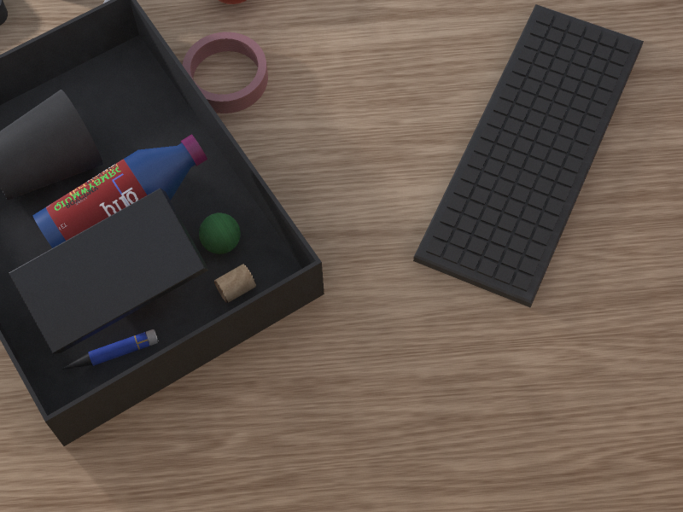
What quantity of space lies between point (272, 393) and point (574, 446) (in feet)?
0.979

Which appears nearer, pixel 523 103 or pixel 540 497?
pixel 540 497

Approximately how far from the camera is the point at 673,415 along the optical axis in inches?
45.67

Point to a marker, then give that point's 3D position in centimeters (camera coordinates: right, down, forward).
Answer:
[116, 350], at (-22.4, 9.4, 118.4)

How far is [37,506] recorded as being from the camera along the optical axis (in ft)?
3.713

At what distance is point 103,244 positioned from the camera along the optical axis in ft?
3.700

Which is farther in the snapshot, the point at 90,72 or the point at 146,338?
the point at 90,72

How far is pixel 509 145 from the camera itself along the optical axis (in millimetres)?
1282

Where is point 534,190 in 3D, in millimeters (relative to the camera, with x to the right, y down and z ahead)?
(205, -69, 1259)

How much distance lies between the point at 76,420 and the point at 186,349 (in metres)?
0.123

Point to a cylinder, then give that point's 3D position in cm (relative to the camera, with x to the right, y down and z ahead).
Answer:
(235, 283), at (-10.8, 2.8, 120.1)

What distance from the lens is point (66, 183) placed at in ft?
4.224

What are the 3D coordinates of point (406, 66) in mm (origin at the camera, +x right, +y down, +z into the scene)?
(74, -216, 1352)

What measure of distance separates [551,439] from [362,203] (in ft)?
1.048

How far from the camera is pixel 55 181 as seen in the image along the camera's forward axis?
1.251 meters

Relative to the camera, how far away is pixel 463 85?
133.8cm

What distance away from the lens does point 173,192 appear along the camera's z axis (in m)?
1.193

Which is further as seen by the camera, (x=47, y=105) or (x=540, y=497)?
(x=47, y=105)

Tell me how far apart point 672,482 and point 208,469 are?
443mm
